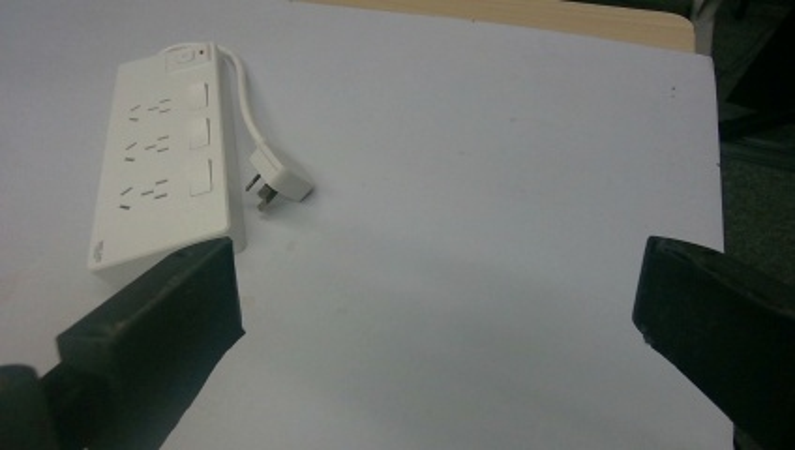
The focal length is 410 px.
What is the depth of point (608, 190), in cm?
26.5
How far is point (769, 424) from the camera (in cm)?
6.4
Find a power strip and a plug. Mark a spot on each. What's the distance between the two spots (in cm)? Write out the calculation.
Power strip: pixel (169, 207), depth ≈ 25.6 cm
Plug: pixel (287, 182), depth ≈ 25.8 cm
Offset across the image ≈ 7.6 cm
Depth offset = 25.8 - 25.6 = 0.2 cm
Distance = sqrt(offset across the image^2 + depth offset^2) = sqrt(7.6^2 + 0.2^2) = 7.6 cm
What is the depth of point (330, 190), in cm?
28.4
